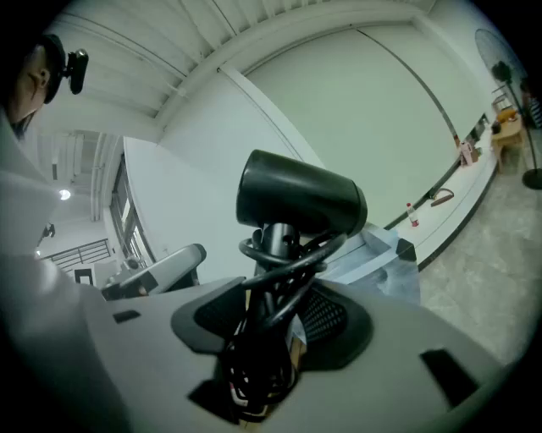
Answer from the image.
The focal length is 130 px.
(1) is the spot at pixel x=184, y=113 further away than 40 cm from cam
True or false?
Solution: True.
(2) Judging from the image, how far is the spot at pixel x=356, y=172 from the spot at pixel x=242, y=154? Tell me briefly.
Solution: roughly 89.1 cm
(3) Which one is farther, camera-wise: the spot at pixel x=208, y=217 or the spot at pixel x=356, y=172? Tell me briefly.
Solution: The spot at pixel x=208, y=217.
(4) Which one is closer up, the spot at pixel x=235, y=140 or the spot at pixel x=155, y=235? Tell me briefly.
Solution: Going with the spot at pixel x=235, y=140.
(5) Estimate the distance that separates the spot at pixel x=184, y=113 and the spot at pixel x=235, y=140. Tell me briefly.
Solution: 83.4 cm
